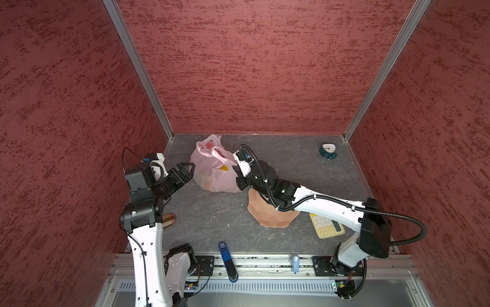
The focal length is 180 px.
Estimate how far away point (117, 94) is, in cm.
77.9
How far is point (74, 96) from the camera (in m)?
0.586
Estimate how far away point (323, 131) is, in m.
1.262
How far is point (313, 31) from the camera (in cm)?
79.2
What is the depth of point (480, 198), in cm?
54.6
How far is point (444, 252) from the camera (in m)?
0.642
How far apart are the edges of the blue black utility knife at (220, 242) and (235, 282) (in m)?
0.156
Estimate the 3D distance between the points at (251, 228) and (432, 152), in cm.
77.7
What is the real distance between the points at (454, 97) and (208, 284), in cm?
109.5
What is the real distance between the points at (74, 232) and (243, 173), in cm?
56.8
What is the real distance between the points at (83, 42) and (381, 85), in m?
1.285
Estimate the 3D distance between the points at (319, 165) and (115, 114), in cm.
104.5
